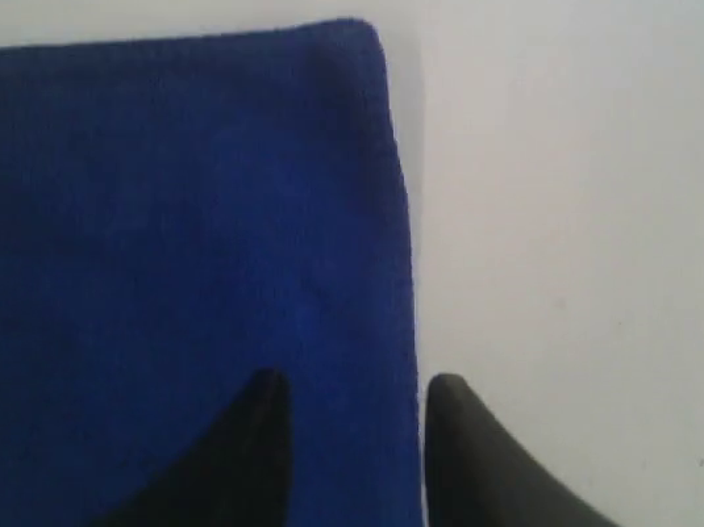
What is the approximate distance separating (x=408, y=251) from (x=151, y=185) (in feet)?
0.240

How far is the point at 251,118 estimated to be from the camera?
181 millimetres

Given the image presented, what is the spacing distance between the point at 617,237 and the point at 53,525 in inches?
6.75

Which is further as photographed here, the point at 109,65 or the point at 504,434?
the point at 109,65

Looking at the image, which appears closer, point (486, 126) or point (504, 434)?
point (504, 434)

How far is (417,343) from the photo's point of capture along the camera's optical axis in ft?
0.595

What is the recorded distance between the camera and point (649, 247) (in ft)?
0.616

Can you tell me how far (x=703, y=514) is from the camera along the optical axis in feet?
0.596

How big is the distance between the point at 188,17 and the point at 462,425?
0.144 meters

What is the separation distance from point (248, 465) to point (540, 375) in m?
0.119

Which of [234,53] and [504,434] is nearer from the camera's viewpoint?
[504,434]

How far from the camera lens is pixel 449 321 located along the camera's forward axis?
0.599 feet

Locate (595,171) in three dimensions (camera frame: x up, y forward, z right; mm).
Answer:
(27, 189, 71)

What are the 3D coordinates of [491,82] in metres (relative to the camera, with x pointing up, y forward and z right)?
(0.053, 0.189, 0.041)

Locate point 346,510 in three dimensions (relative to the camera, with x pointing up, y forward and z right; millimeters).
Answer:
(-66, 174, -1)

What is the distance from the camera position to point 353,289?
0.179 m

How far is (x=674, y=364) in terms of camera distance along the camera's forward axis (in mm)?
185

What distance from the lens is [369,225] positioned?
0.595ft

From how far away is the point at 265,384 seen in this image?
0.354 feet

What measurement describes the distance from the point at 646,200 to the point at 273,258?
0.359 ft

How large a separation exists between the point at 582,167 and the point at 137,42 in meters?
0.132
